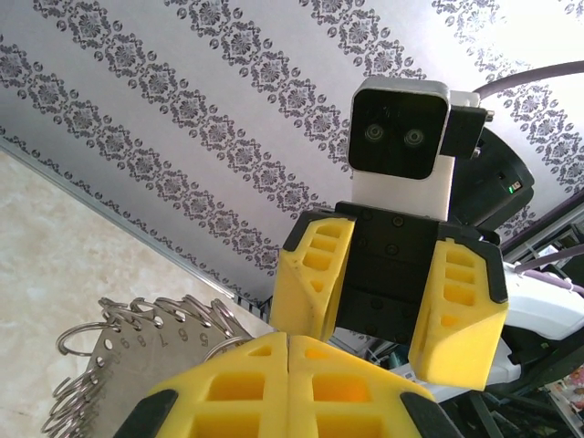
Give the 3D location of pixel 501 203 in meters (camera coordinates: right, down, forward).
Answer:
(0.142, -0.012, 0.235)

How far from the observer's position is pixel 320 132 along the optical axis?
618 mm

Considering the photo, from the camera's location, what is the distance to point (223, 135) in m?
0.614

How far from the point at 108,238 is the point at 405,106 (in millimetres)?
519

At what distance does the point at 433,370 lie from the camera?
4.36 inches

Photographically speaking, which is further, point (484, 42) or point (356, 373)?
point (484, 42)

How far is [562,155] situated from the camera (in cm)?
65.7

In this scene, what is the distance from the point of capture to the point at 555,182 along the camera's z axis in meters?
0.685

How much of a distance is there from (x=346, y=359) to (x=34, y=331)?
429 millimetres

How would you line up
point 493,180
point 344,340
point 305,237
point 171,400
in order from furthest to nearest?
point 344,340 > point 493,180 > point 305,237 > point 171,400

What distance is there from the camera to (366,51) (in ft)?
1.823

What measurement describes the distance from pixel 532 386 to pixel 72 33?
0.791 metres

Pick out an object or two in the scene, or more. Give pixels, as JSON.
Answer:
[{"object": "keyring", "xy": [80, 339]}]

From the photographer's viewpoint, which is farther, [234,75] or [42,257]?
[234,75]

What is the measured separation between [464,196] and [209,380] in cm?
21.7

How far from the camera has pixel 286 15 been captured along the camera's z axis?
1.731 ft

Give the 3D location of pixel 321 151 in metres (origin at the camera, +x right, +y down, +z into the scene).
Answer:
(0.063, -0.125, 0.634)

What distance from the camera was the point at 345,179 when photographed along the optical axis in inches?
26.09
